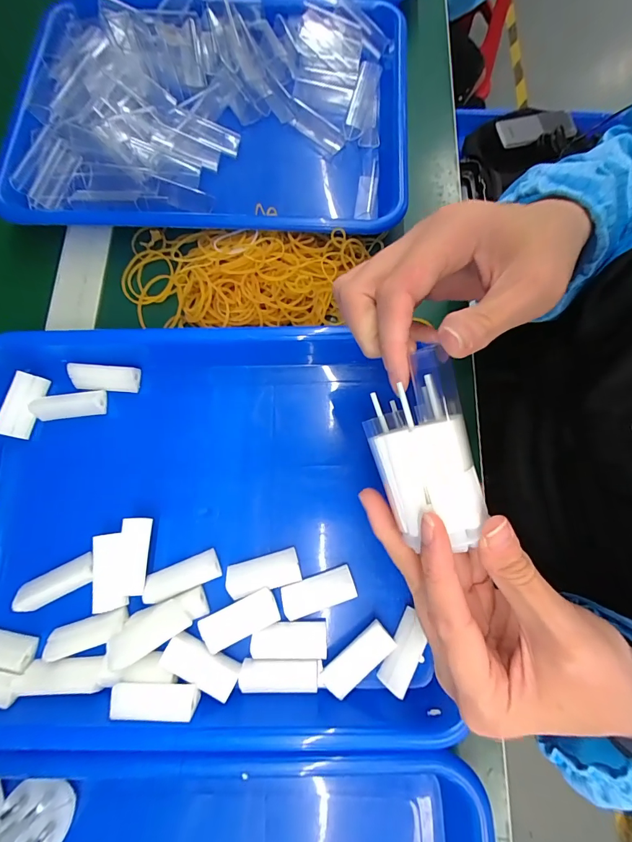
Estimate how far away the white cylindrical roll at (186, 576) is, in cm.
23.5
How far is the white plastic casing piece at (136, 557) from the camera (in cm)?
23.6
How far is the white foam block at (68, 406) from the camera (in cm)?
26.2
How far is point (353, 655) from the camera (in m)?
0.22
